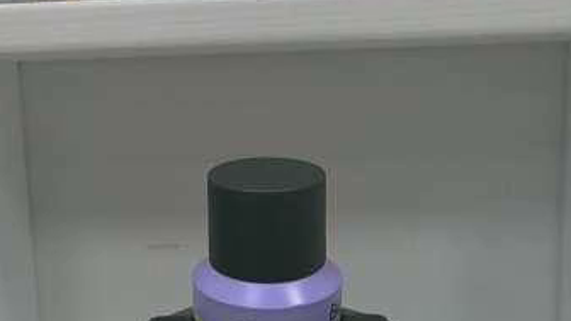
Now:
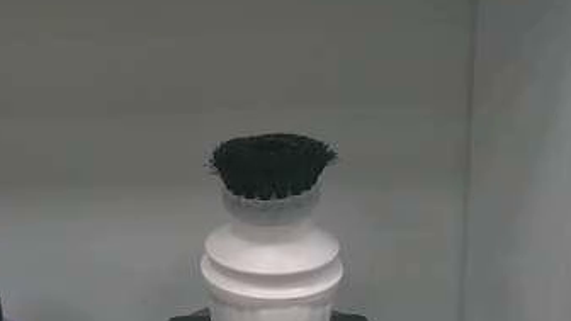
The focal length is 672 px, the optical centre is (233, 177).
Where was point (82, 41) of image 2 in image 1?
[276, 107]
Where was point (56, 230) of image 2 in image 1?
hidden
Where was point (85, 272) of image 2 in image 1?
hidden
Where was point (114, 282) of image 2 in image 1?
hidden
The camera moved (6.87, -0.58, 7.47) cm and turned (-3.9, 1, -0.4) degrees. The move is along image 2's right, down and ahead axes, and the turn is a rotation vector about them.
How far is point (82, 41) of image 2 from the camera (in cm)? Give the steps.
In image 1: (276, 107)
Lens distortion: small
With the camera's turn undone = (276, 107) rotated by (3.9, -1, 0.4) degrees = (265, 61)
Shift in x = 265 - 82 = 183 px
Pixels from centre = 265 - 233 = 32 px
Depth = (focal length × move right - pixels from centre × move ahead) / shift = (672 × 6.87 - 32 × 7.47) / 183 = (4616.64 - 239.04) / 183 = 4377.6 / 183 = 23.9 cm
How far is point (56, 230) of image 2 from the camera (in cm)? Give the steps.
In image 1: hidden, so can't triangulate
Estimated depth ≈ 25.3 cm
